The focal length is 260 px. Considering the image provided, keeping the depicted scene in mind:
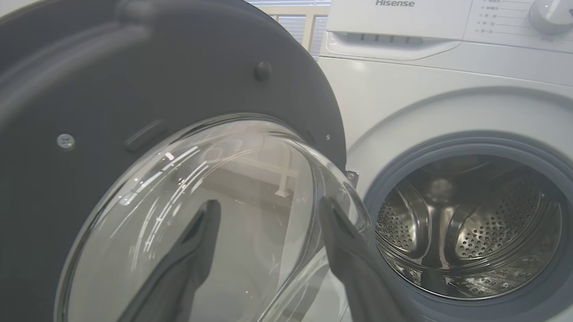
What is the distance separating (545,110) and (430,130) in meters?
0.131

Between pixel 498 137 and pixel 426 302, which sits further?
pixel 426 302

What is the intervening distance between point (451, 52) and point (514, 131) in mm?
131

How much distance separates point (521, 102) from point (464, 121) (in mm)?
66

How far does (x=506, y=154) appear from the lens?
346 mm

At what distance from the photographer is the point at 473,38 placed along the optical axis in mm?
329

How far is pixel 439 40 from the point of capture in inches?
13.62

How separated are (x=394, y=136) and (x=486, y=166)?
13.3 cm

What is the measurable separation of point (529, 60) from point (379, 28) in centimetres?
18.6

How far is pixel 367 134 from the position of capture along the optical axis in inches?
16.21

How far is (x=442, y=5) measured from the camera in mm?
339

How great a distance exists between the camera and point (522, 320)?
38.2 centimetres

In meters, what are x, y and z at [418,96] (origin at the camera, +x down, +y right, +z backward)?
(-0.091, 0.185, -0.368)

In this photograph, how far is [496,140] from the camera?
347mm

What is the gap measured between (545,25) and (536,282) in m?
0.355

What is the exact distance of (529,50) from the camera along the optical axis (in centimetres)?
30.7

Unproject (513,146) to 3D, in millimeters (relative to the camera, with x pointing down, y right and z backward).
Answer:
(-20, 298, -340)

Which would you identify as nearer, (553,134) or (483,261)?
(553,134)

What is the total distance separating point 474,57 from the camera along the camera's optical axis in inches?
13.07

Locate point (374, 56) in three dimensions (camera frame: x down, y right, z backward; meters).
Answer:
(-0.154, 0.130, -0.383)

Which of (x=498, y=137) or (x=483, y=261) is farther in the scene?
(x=483, y=261)
